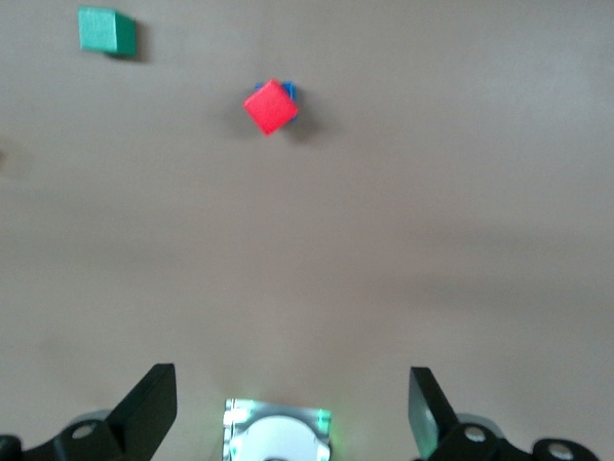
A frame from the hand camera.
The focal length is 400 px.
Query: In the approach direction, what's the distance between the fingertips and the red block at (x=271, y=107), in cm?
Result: 34.1 cm
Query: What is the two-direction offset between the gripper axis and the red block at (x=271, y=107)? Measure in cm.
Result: 4.8 cm to the left and 17.3 cm up
